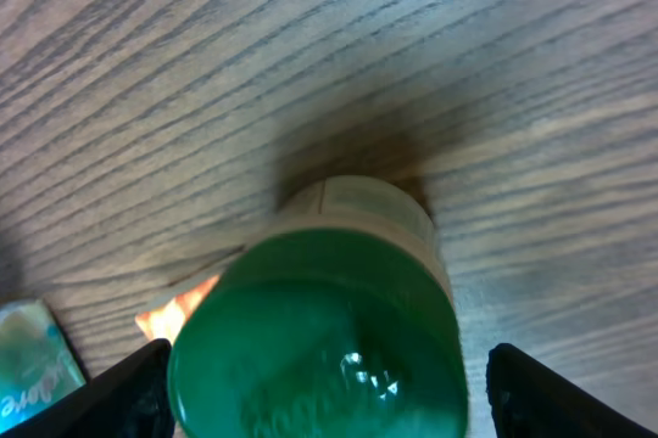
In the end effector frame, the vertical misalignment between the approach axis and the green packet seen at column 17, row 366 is 2.3 inches down.
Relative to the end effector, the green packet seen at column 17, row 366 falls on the left.
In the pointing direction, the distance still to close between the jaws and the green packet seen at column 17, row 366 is 2.1 inches.
